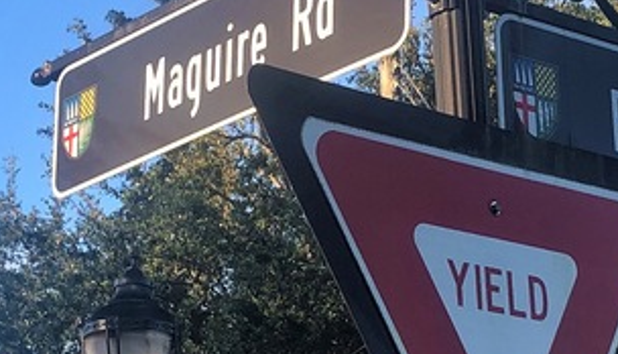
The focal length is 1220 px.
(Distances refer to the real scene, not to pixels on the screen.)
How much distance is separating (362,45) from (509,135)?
0.82 meters

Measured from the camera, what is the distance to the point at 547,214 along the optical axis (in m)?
1.69

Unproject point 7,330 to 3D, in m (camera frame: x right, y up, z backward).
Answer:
(-3.17, -1.62, -13.09)

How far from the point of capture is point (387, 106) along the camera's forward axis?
61.6 inches

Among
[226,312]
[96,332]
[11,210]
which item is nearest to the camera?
[96,332]

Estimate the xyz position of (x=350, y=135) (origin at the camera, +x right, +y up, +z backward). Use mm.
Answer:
(52, 51, -1511)

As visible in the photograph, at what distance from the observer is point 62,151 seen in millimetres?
3133

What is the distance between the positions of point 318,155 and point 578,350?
0.45m

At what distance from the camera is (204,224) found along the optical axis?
11858mm

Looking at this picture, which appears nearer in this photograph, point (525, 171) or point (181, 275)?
point (525, 171)

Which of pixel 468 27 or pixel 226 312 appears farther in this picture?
pixel 226 312

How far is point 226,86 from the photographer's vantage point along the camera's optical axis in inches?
108

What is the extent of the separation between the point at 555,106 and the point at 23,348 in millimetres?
11169

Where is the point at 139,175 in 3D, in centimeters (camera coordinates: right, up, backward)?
(-180, 1, -1316)

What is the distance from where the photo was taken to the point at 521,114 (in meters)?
2.34

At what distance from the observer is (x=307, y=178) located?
1.45 metres

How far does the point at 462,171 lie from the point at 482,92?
568 millimetres

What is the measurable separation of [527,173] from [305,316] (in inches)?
405

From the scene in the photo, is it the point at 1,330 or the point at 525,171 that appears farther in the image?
the point at 1,330

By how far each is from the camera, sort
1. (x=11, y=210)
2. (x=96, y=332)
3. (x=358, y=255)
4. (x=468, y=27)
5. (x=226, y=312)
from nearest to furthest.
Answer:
(x=358, y=255)
(x=468, y=27)
(x=96, y=332)
(x=226, y=312)
(x=11, y=210)

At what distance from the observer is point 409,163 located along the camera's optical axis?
5.11 ft

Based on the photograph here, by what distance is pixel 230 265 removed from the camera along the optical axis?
1199 cm

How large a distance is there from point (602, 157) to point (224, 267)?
10419mm
